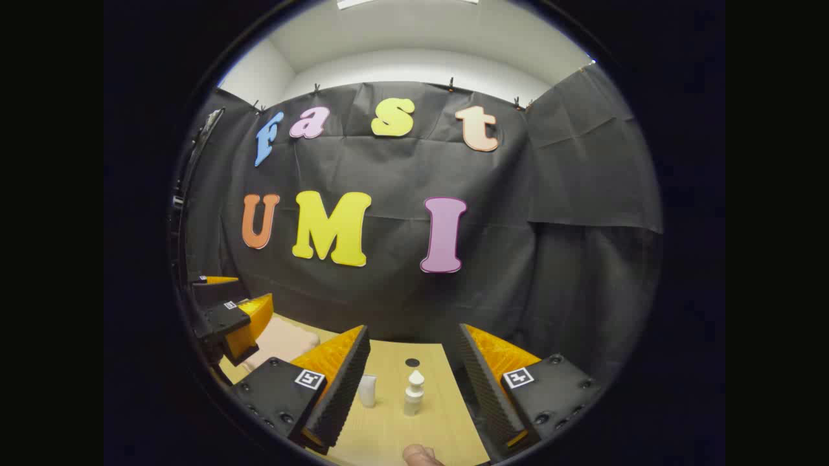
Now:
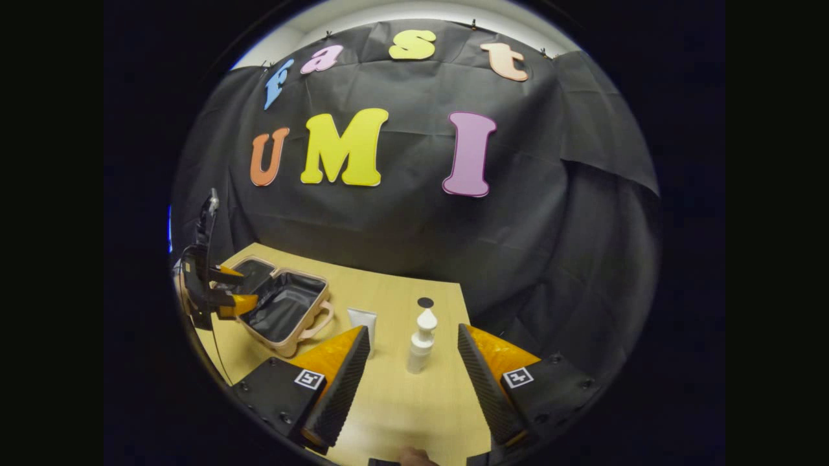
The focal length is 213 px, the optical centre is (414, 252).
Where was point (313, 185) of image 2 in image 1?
[304, 259]
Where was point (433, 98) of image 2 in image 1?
[411, 180]
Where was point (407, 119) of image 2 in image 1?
[387, 203]
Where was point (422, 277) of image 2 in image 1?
[407, 341]
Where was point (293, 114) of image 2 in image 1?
[282, 181]
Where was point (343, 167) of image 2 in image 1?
[332, 247]
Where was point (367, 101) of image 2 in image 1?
[352, 182]
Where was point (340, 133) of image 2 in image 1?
[328, 214]
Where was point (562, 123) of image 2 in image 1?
[528, 188]
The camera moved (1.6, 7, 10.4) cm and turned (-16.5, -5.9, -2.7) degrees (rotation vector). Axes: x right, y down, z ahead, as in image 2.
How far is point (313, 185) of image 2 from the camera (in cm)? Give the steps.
Same point in image 1: (304, 259)
Lens distortion: too large to triangulate
Depth ≈ 71.0 cm
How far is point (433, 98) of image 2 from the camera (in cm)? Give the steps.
Same point in image 1: (411, 180)
Lens distortion: too large to triangulate
Depth ≈ 55.1 cm
